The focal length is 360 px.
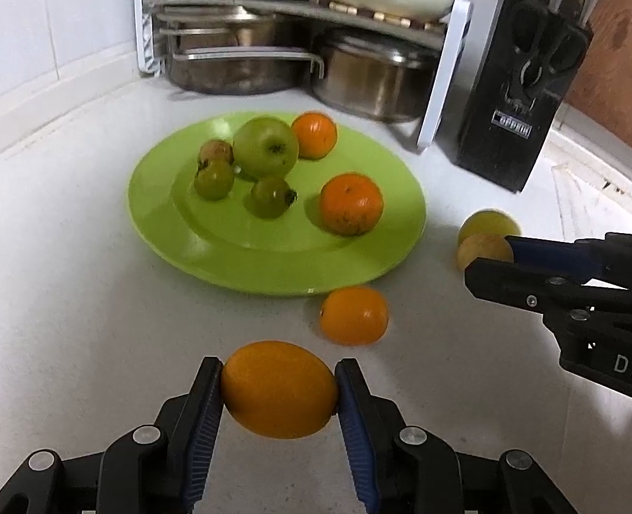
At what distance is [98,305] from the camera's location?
185 mm

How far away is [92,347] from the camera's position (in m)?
0.17

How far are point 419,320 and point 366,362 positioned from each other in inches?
1.88

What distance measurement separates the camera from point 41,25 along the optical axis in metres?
0.27

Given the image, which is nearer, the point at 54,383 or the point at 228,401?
the point at 228,401

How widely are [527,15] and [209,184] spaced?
30.5cm

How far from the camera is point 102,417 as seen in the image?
14.2 cm

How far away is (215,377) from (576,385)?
9.43 inches

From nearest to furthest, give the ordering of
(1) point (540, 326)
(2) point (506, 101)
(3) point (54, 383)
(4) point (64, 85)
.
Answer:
(3) point (54, 383), (1) point (540, 326), (2) point (506, 101), (4) point (64, 85)

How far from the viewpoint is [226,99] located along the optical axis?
0.40 metres

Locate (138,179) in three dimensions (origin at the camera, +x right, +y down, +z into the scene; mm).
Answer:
(-129, -59, 241)

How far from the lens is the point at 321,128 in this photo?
291 mm

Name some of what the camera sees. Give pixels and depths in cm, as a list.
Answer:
- pot rack [274, 5]: 30.6 cm
- green plate [177, 223]: 22.3 cm
- orange fruit [279, 390]: 10.0 cm
- black knife block [520, 105]: 29.8 cm

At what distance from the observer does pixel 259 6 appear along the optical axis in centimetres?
31.1

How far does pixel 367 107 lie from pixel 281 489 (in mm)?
386

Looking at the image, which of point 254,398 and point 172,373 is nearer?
point 254,398

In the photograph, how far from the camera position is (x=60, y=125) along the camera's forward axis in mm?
334

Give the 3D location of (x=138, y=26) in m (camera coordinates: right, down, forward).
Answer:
(-0.227, -0.316, 0.373)
